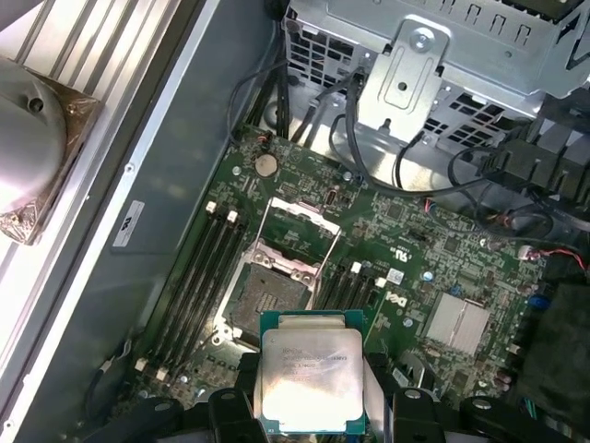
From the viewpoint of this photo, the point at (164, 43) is 0.189 m away.
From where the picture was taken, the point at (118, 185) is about 0.184 m away.
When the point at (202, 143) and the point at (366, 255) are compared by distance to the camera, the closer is the point at (202, 143).
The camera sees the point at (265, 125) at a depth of 0.355 m.
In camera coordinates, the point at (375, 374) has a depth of 0.131 m.
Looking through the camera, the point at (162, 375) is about 0.304 m away.
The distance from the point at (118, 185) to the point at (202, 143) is 0.105 m.
